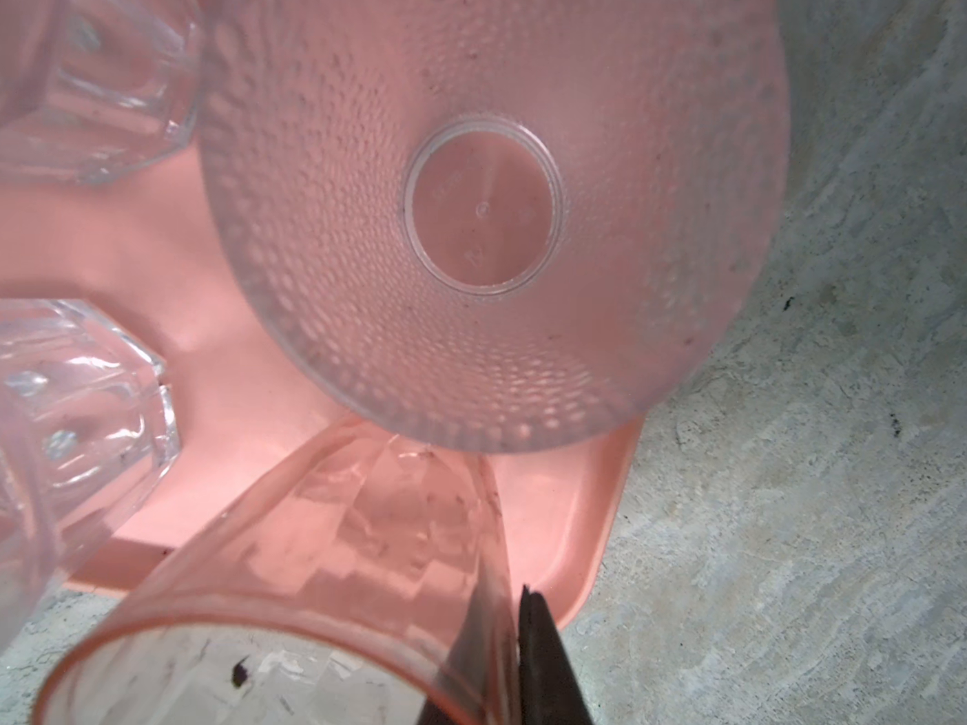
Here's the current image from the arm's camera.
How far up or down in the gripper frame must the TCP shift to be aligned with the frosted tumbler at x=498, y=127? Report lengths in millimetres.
83 millimetres up.
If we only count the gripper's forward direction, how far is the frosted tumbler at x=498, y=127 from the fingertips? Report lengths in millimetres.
About 85 millimetres.
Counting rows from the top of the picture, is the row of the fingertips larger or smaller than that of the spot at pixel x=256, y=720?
Smaller.
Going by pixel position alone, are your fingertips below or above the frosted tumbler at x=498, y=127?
Below.
